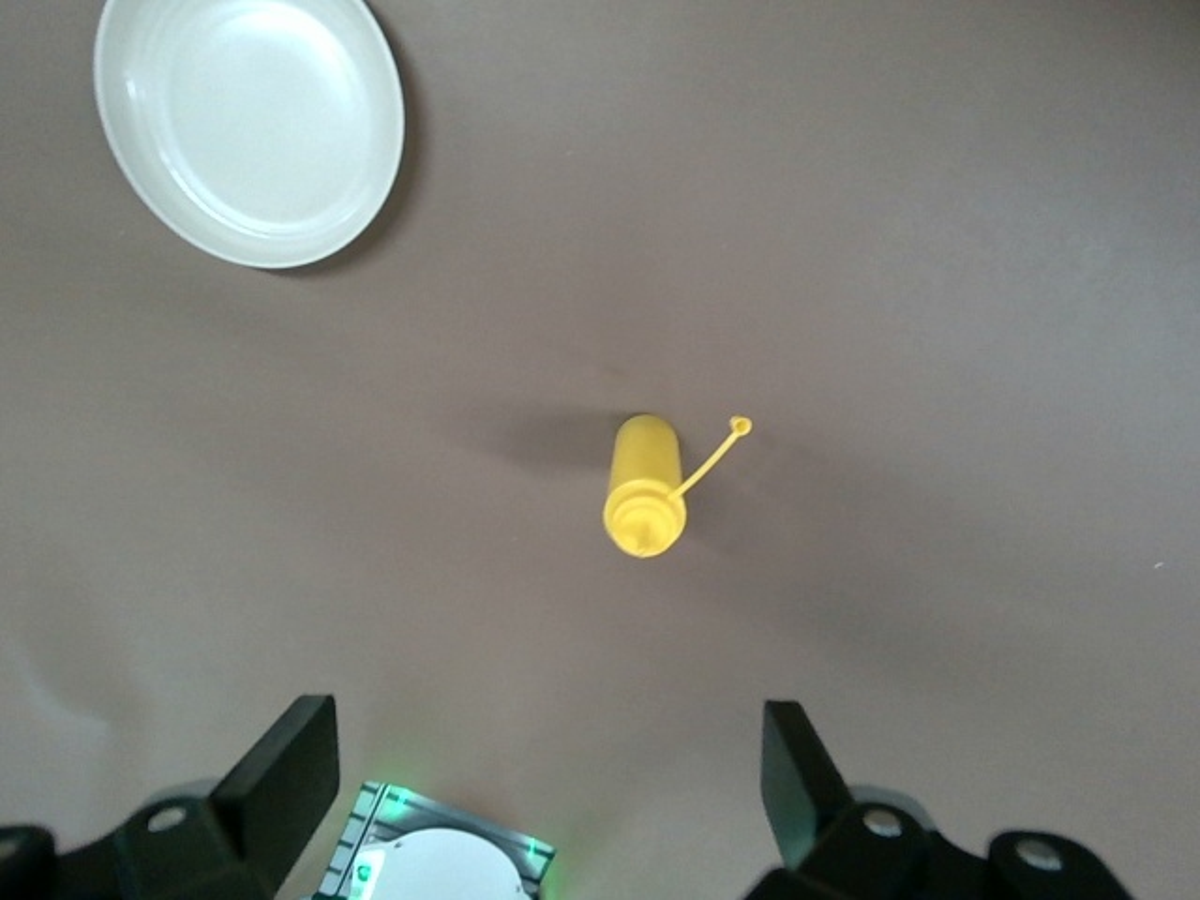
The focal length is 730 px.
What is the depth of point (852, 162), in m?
0.476
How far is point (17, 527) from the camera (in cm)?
60.7
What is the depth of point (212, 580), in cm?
61.4
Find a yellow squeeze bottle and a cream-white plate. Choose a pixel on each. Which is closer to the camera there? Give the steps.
Yellow squeeze bottle: pixel (644, 507), depth ~ 40.1 cm
Cream-white plate: pixel (252, 113), depth ~ 48.1 cm
Depths: 40.1 < 48.1
Closer to the camera: yellow squeeze bottle
